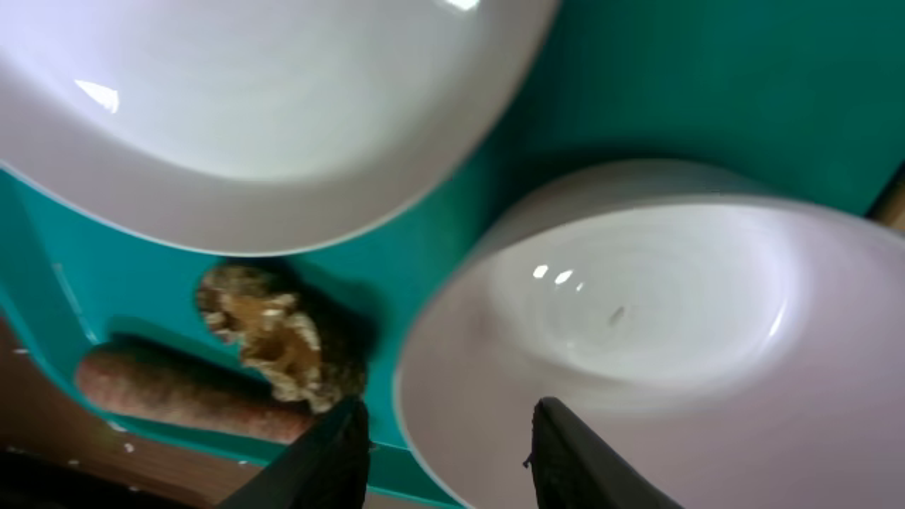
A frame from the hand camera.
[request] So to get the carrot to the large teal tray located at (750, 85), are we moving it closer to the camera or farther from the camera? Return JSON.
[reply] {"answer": "closer"}
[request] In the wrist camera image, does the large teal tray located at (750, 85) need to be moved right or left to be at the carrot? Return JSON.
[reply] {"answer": "left"}
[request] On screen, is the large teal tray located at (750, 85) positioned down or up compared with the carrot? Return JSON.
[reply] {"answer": "up"}
